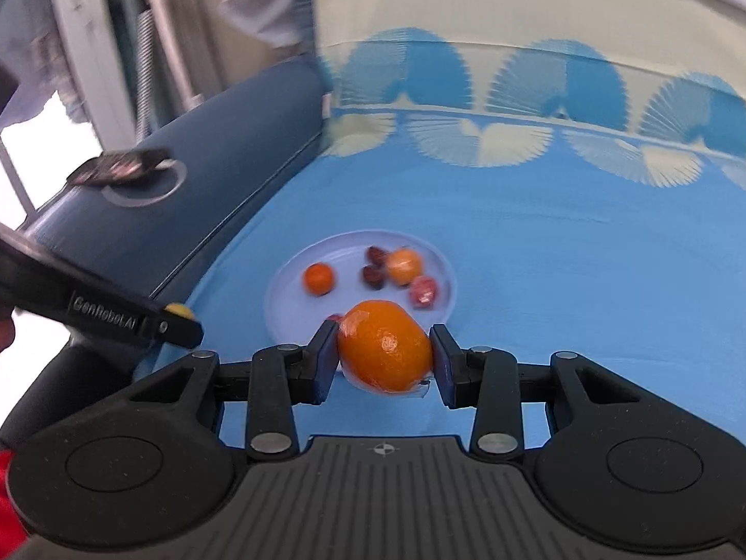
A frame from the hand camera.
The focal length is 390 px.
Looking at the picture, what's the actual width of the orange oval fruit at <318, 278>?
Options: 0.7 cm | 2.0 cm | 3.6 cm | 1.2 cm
3.6 cm
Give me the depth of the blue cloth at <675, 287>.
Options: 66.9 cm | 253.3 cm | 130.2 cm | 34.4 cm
34.4 cm
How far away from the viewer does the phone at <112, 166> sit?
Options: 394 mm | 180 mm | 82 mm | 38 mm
394 mm
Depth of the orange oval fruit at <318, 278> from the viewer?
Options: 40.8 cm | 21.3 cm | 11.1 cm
40.8 cm
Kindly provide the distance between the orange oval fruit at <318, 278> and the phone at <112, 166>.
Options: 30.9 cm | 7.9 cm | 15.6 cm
30.9 cm
